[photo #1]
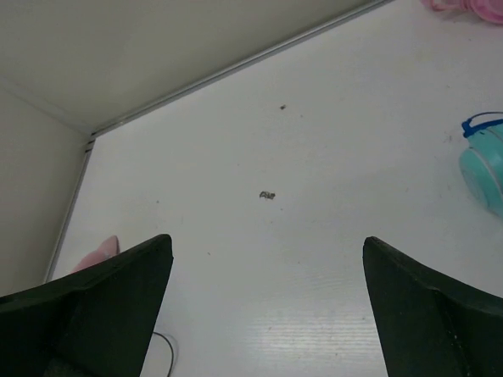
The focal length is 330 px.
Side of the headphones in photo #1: right.
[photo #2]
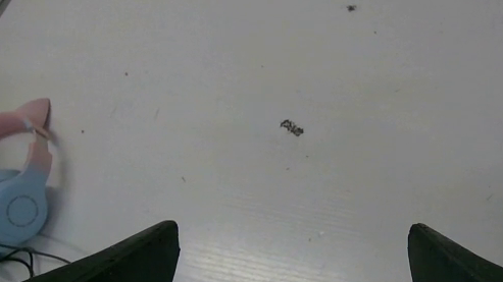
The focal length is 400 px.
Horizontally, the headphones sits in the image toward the left.
